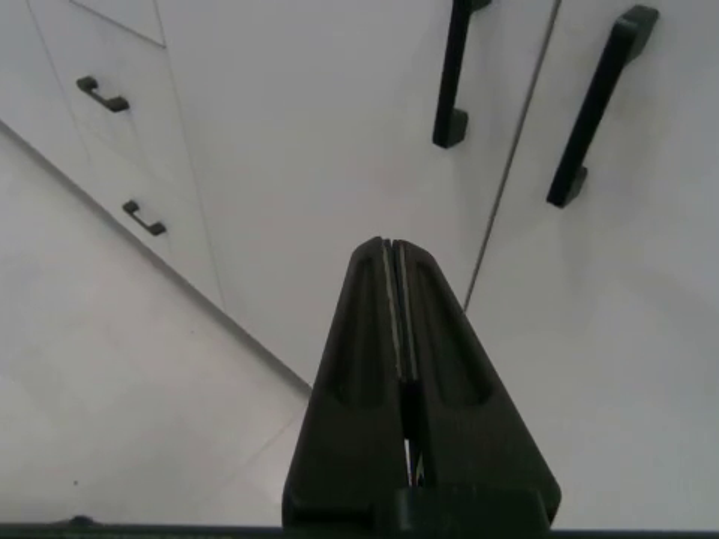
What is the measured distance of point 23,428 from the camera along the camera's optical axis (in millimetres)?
801

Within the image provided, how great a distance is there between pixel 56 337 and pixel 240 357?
357mm

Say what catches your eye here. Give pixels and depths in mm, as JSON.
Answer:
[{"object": "door handles", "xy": [601, 104], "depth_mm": 243}]

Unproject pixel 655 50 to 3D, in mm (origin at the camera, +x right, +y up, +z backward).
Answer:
(138, 103, -230)

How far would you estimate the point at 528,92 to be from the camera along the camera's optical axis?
0.282 meters

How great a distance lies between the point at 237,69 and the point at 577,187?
32.5 centimetres

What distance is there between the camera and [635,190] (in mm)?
269

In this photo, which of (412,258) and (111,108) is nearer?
(412,258)

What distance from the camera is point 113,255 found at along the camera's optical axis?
3.514 ft

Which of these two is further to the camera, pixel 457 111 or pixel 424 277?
pixel 457 111

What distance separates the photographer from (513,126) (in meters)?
0.300

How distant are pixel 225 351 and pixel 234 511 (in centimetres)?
28.8

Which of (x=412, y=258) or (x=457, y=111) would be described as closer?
(x=412, y=258)

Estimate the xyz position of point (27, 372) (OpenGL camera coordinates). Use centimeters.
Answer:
(-59.7, -18.4, -87.2)

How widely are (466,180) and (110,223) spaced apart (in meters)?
1.032

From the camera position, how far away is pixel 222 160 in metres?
0.563

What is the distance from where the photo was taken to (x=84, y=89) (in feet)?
2.280

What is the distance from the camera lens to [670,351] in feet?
0.999
